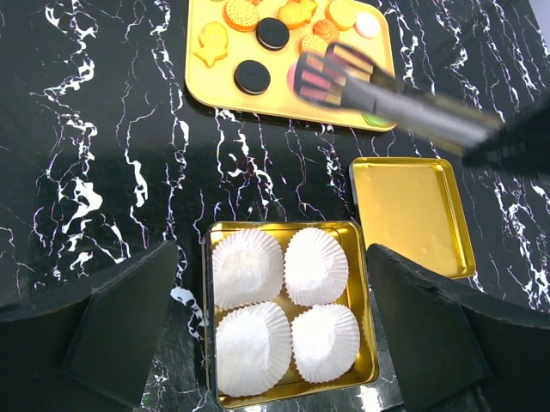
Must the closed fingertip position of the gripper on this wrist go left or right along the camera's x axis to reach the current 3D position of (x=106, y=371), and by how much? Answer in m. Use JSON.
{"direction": "left", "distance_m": 0.044}

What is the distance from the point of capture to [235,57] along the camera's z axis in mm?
436

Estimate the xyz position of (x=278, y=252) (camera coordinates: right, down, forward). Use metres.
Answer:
(0.003, 0.047, 0.364)

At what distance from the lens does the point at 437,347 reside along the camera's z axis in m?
0.088

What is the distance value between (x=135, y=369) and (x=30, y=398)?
45 mm

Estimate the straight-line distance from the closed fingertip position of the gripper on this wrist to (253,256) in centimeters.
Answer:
20.7

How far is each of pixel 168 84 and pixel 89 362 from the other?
38.1cm

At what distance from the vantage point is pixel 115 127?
36.9cm

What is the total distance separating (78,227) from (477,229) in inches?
20.90

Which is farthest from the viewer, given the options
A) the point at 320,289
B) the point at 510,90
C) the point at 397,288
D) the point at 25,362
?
the point at 510,90

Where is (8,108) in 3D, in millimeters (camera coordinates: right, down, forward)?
(-275, -103, 340)

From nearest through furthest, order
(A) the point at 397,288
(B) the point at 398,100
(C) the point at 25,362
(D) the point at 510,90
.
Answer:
(C) the point at 25,362 → (A) the point at 397,288 → (B) the point at 398,100 → (D) the point at 510,90

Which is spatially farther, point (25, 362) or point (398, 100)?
point (398, 100)

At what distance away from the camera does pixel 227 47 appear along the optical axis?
43.3 centimetres

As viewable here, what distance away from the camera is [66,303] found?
7.8 cm

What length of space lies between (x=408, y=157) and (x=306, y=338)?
30.6cm

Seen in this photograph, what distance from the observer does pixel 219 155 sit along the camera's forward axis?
40.1 centimetres

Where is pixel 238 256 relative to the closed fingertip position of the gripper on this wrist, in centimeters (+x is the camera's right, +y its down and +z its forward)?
(-3.7, 2.9, 19.7)

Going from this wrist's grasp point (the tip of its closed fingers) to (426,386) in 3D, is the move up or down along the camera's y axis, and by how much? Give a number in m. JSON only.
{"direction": "down", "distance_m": 0.031}

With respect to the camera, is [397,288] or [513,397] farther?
[397,288]

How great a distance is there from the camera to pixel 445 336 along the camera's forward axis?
84 millimetres

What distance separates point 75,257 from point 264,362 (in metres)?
0.218

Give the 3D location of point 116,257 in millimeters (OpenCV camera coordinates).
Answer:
(-162, 50, 338)

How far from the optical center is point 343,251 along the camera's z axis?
15.28 inches

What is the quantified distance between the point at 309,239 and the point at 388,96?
17.9 centimetres

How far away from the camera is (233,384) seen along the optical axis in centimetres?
32.7

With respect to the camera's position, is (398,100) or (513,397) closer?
(513,397)
